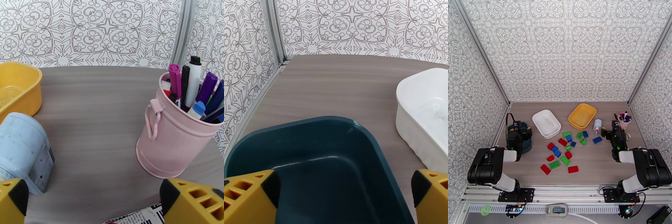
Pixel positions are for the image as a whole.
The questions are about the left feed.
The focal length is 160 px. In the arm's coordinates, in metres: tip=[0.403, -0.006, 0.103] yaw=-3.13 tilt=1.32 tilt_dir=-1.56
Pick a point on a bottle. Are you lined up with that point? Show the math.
Bottle: pixel (21, 154)
Going straight down, the gripper lands at: (98, 215)
Offset right in the picture: about -0.069 m
Offset up in the picture: about 0.032 m
Picture right, in the arm's axes = (cos(yaw), sin(yaw)) = (cos(-3.13), sin(-3.13)) = (-1.000, -0.012)
Picture up, in the arm's axes = (-sin(yaw), cos(yaw)) = (0.012, -1.000)
Move = offset right * picture right + offset up * picture up = -0.069 * (-1.000, -0.012) + 0.032 * (0.012, -1.000) = (0.069, -0.031) m
Goal = tip + move = (0.403, -0.006) + (0.069, -0.031) = (0.472, -0.037) m
Length of the move = sqrt(0.069^2 + (-0.031)^2) = 0.076 m
Lined up (within 0.02 m)? 0.076 >= 0.02, so no
